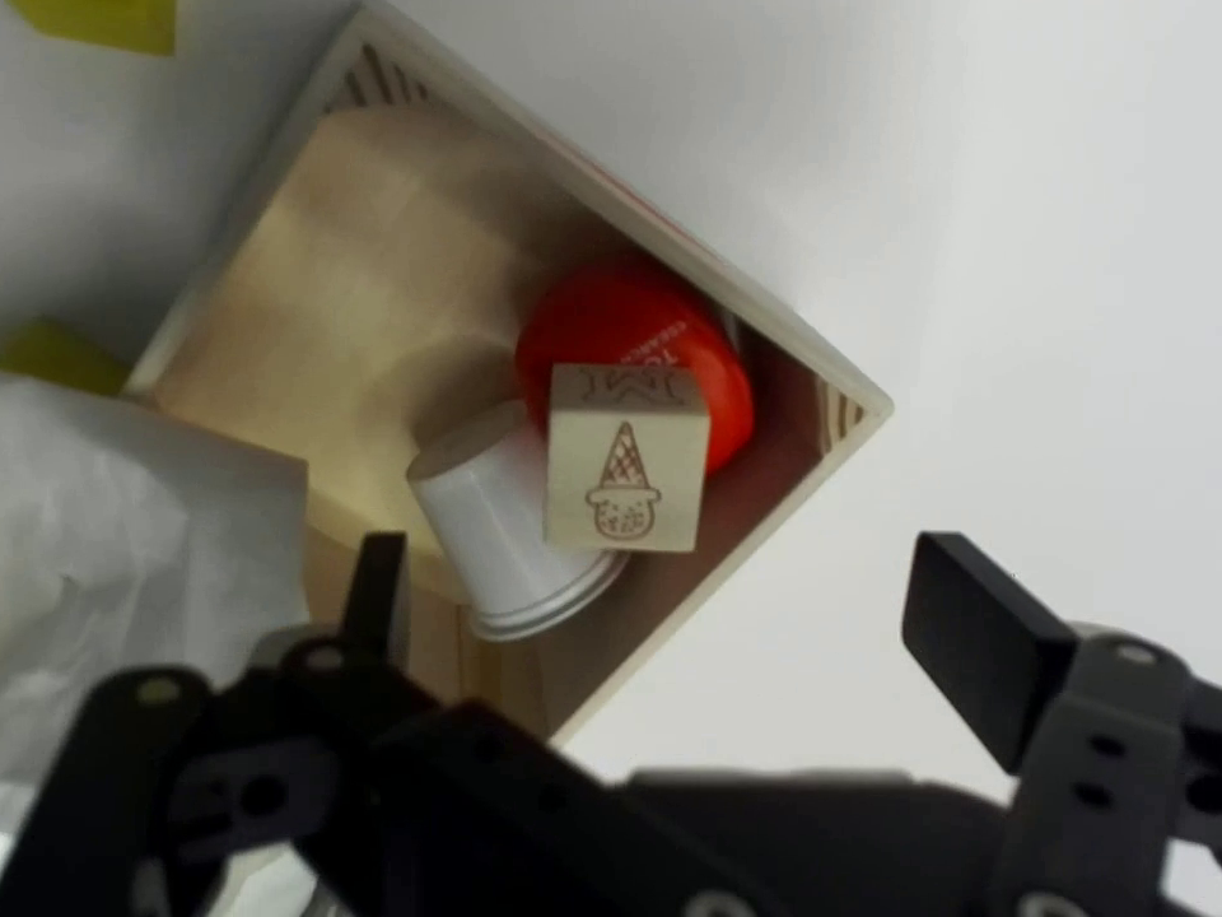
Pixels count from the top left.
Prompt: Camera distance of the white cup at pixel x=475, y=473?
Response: 20.9 centimeters

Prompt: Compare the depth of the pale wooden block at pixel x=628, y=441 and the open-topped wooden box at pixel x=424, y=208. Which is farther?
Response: The open-topped wooden box

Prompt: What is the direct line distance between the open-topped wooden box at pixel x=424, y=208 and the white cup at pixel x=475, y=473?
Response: 6.2 centimeters

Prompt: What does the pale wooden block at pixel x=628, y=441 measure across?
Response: 2.9 centimeters

